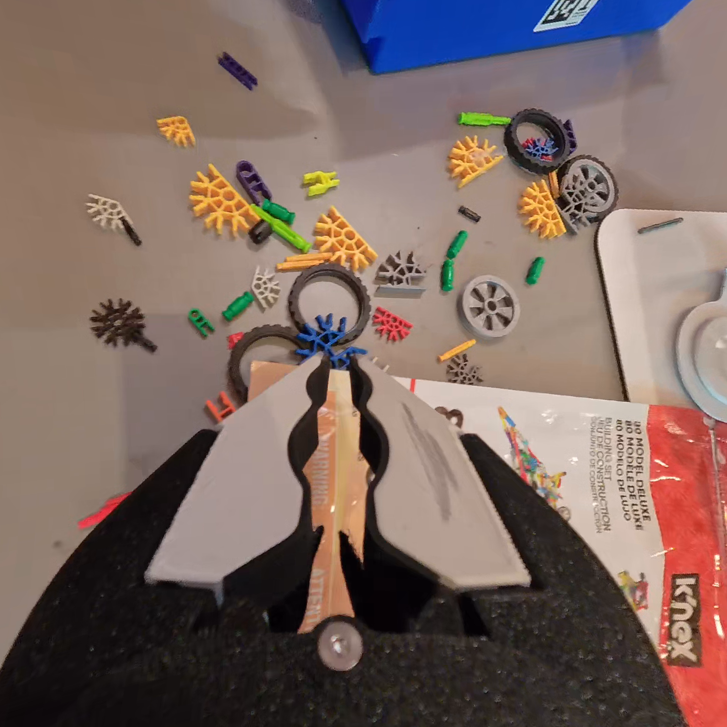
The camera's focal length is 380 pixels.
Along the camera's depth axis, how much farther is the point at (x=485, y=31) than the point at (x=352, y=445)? 74 millimetres.
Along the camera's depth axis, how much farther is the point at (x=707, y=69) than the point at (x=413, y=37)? 118 millimetres.
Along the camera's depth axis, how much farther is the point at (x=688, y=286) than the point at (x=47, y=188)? 109 millimetres.
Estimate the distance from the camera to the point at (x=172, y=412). 178 millimetres.
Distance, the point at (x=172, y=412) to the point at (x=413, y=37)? 247 millimetres.
